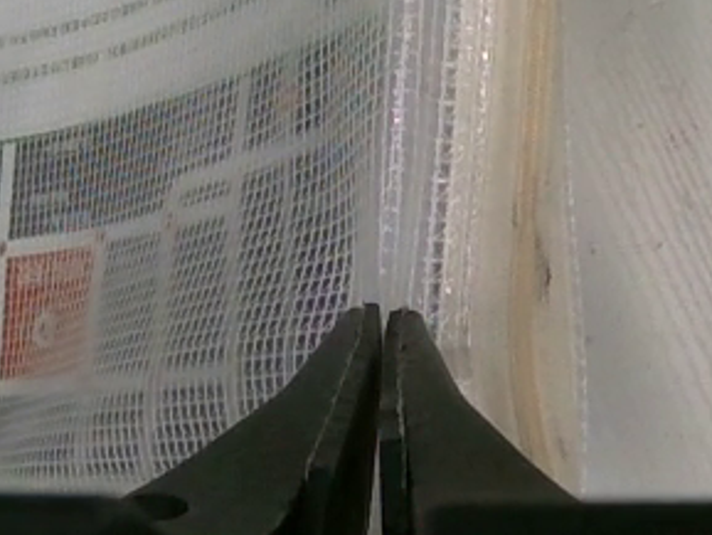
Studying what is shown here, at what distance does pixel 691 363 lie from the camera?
24.2 centimetres

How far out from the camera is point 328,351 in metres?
0.125

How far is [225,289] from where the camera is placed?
0.235 m

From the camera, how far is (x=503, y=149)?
6.51 inches

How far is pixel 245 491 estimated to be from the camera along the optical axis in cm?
8.1

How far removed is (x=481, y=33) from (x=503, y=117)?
1.6cm

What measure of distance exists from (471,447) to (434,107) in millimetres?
87

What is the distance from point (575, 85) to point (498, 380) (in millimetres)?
118

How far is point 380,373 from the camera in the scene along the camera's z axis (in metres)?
0.122

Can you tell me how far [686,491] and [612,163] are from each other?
87 millimetres

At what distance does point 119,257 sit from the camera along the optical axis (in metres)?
0.270

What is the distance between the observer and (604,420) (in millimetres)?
248

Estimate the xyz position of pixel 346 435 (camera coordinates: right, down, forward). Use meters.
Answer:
(-0.001, 0.017, 0.097)

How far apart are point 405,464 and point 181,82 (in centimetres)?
20.2

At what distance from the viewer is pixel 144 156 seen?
274 mm

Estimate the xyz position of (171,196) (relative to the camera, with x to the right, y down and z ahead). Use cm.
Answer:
(-4.9, -2.0, 26.4)

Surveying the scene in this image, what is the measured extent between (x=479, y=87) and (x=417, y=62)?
0.040 ft

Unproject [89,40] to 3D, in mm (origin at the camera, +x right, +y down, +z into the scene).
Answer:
(-77, -66, 285)
